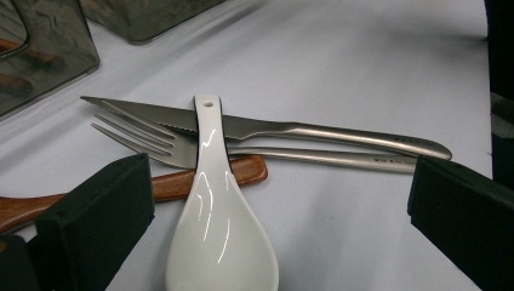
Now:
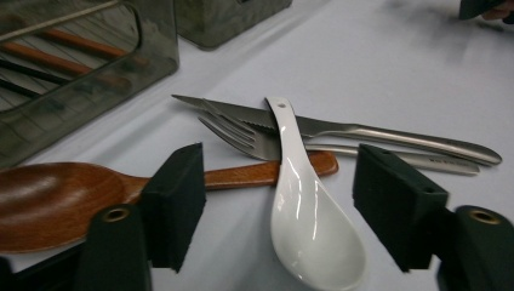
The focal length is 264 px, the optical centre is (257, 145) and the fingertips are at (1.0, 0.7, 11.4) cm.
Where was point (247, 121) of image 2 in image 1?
[166, 124]
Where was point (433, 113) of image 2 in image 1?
[384, 106]
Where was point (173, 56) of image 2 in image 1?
[91, 51]
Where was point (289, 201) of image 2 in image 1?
[196, 220]
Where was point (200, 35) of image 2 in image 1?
[127, 28]
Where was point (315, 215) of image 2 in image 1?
[227, 233]
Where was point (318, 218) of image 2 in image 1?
[229, 237]
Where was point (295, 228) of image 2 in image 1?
[198, 252]
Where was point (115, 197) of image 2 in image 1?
out of view
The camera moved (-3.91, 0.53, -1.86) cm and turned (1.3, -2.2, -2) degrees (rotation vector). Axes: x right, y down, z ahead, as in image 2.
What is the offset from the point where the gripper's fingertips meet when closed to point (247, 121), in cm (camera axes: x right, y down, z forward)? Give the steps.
Match in image 1: (166, 124)
Lens distortion: small
Corrected for the turn = (166, 124) rotated by (-1.3, 2.2, 2) degrees = (178, 127)
Shift in x = 178 - 247 = -69 px
Pixels from centre = 178 - 257 = -79 px
Depth = (focal length · move right - pixels from centre · move ahead) / shift = (264 · (-3.91) - (-79) · (-1.86)) / (-69) = (-1032.24 - 146.94) / (-69) = -1179.18 / (-69) = 17.1 cm
Right of the camera = (x - centre x) · depth / focal length = (247 - 257) · 17.1 / 264 = -0.6 cm
Down from the camera = (y - centre y) · depth / focal length = (121 - 145) · 17.1 / 264 = -1.6 cm
From the fingertips = (right, down, depth) - fingertips = (-0.6, -1.6, 17.1) - (1.0, 0.7, 11.4) = (-1.6, -2.3, 5.7) cm
Between the fingers? no
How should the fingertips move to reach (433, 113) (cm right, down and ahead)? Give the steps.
Match in image 1: (384, 106)
Lens distortion: small
Corrected for the turn = (384, 106) rotated by (-1.3, 2.2, 2) degrees = (398, 116)
Shift in x = 398 - 433 = -35 px
Pixels from centre = 398 - 257 = 141 px
Depth = (focal length · move right - pixels from centre · move ahead) / shift = (264 · (-3.91) - 141 · (-1.86)) / (-35) = (-1032.24 - (-262.26)) / (-35) = -769.98 / (-35) = 22.0 cm
Right of the camera ≈ 14.9 cm
Down from the camera ≈ -2.7 cm
From the fingertips = (right, down, depth) - fingertips = (14.9, -2.7, 22.0) - (1.0, 0.7, 11.4) = (13.9, -3.4, 10.6) cm
Between the fingers? no
